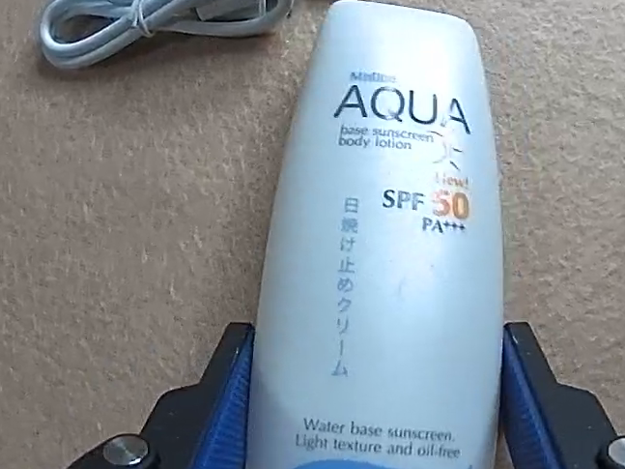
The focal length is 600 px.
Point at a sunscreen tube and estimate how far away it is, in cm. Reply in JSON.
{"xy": [375, 382], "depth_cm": 9.5}
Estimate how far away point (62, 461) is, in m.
0.115
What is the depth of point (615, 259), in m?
0.131
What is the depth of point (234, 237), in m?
0.134
